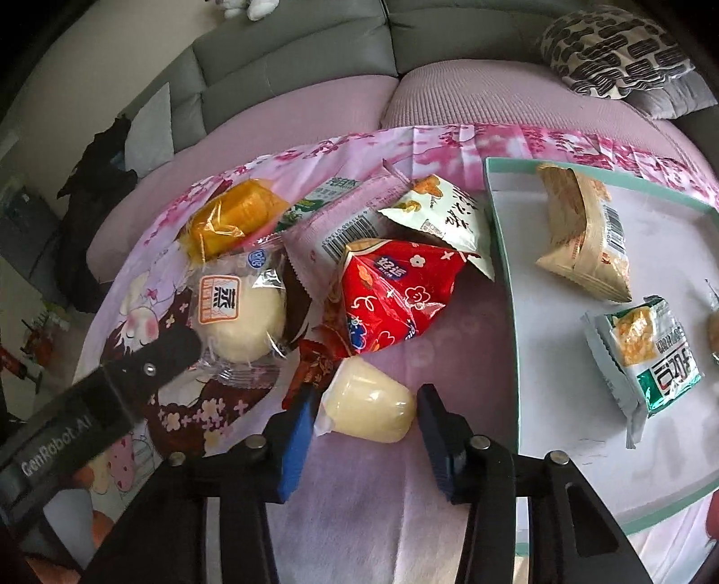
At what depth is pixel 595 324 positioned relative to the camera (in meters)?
0.10

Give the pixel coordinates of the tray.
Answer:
(503, 269)

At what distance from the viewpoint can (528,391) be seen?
11.2 centimetres

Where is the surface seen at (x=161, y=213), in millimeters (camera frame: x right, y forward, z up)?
(-360, 368, 185)

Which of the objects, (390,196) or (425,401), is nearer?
(425,401)

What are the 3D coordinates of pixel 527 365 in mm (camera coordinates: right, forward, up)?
(80, 118, -24)

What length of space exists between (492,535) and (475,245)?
0.13 meters

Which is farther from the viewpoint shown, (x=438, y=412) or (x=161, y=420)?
(x=161, y=420)

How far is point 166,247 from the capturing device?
0.906 feet

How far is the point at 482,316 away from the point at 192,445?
0.20 meters

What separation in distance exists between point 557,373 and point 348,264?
114mm

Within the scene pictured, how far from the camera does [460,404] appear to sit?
12.2 cm

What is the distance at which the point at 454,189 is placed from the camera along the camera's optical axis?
0.15 m

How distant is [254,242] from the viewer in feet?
0.75

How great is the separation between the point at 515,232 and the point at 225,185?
1.161 feet

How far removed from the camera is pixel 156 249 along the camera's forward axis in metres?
0.29

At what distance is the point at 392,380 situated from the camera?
0.12 meters

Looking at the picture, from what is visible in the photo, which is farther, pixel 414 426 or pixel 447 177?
pixel 447 177

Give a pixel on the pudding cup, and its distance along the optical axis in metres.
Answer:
(370, 404), 0.109 metres
